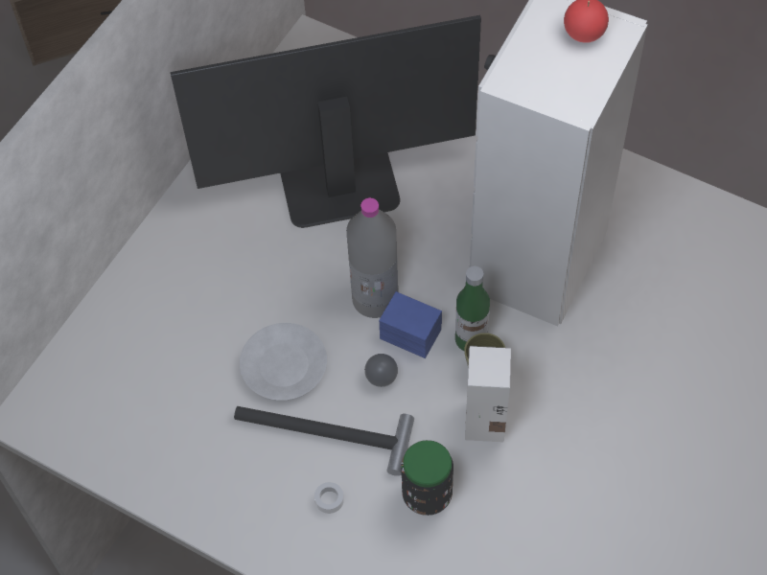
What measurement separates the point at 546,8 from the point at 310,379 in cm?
80.0

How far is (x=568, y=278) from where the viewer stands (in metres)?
2.542

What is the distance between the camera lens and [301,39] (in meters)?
3.057

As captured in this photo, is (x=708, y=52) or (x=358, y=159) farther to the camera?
(x=708, y=52)

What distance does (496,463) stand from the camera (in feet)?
8.333

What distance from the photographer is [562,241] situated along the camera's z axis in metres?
2.444

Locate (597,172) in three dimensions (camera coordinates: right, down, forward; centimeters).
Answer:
(35.6, -19.0, 238.7)

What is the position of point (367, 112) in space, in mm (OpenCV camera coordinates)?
(-29, -326, 2674)

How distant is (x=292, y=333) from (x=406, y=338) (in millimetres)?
218

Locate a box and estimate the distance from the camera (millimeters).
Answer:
[487, 393], 2401 millimeters

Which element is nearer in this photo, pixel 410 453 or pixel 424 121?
pixel 410 453

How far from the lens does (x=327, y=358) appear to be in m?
2.657

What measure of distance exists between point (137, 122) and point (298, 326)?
478 millimetres

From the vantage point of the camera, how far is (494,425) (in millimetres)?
2502

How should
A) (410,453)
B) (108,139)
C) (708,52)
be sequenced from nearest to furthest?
(410,453), (108,139), (708,52)

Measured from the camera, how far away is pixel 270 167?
2.752 metres

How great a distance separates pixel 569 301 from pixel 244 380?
616 mm

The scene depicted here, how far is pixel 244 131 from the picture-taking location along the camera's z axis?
264.2 cm
